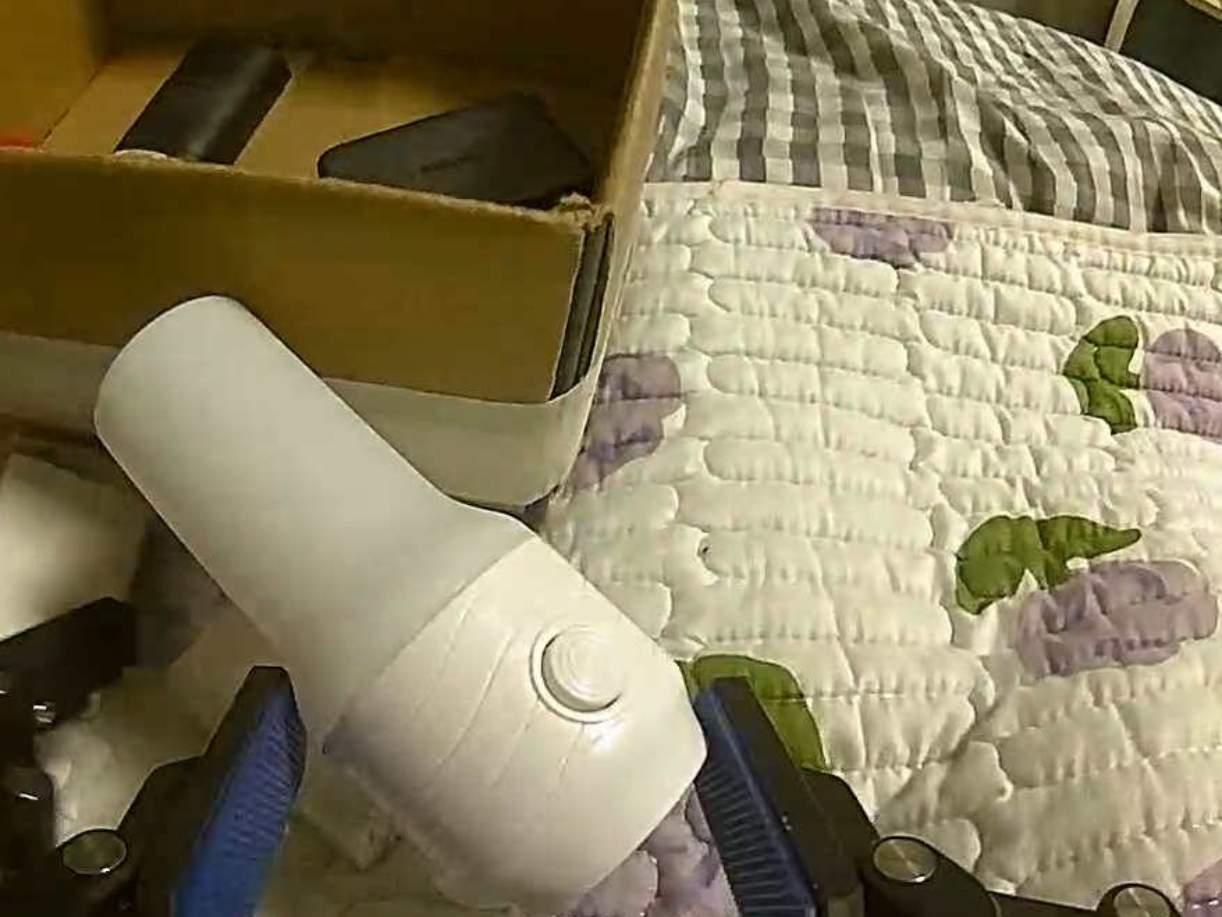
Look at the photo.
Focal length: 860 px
Query: open gripper how much for the white bottle? (Unit: millimetres)
Result: About 33 millimeters, judging by the image.
Query: What is the distance between the camera and the white bottle? (Unit: millimetres)
Result: The depth is 100 millimeters.
Query: distance camera the quilt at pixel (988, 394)
(Unit: millimetres)
Result: Its depth is about 215 millimeters.
Query: How far does the camera sit from the box? (Unit: millimetres)
Result: It's roughly 127 millimeters from the lens.
Query: Compute the norm of the vector from the white bottle at pixel (390, 589) to the quilt. (Unit: millimetres)
Result: Estimated: 193 millimeters.
